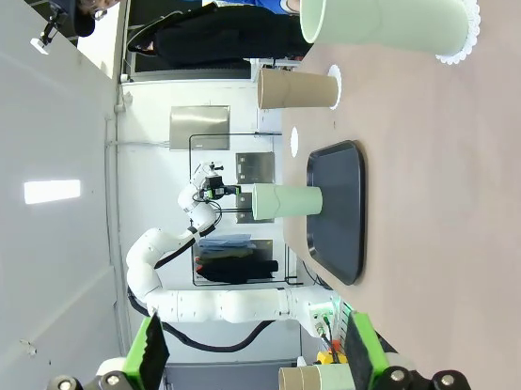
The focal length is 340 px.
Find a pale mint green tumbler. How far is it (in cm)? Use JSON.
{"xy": [275, 201], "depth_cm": 76.3}
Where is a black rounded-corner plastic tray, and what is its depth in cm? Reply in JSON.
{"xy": [335, 166], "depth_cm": 67.2}
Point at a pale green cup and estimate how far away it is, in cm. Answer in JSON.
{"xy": [414, 21], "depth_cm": 24.3}
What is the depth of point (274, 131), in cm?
436.6
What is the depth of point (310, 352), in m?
4.096
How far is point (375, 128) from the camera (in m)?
0.495
